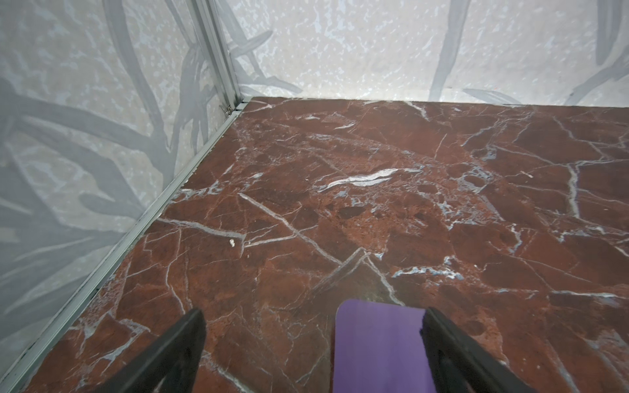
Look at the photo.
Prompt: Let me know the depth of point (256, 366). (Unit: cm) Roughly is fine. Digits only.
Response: 15

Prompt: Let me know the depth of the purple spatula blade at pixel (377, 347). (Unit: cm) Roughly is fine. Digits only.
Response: 13

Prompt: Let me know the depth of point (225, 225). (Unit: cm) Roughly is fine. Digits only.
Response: 23

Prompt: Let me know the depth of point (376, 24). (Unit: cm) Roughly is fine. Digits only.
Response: 34

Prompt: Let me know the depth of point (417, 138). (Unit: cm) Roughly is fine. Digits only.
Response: 30

